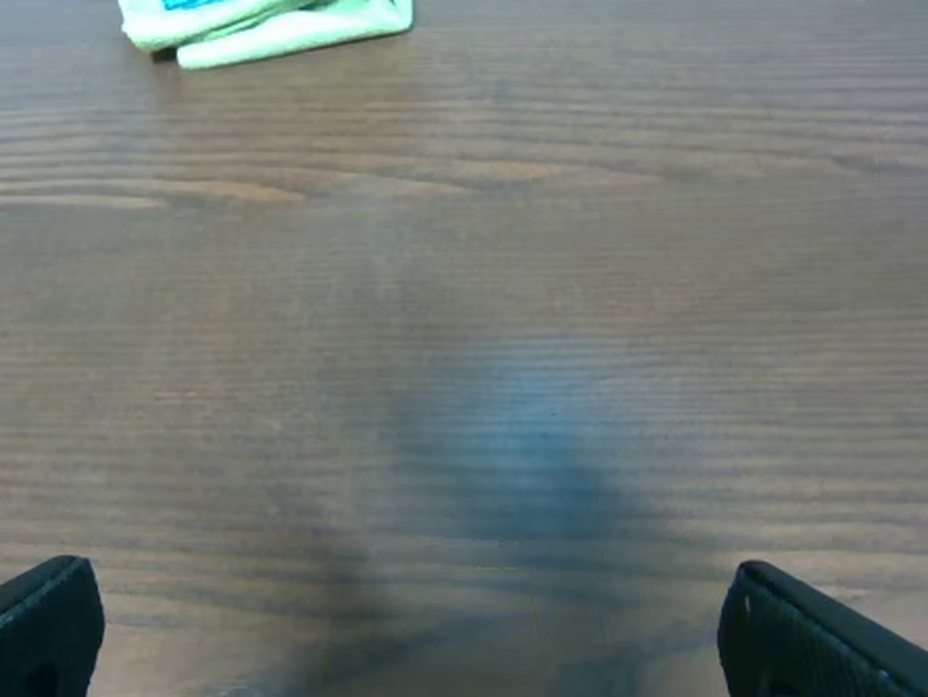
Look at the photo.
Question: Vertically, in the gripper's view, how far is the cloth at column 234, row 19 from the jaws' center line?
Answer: I'd say 74 mm up.

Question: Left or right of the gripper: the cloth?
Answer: Easy: left.

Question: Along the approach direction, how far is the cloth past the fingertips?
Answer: About 319 mm along the axis.

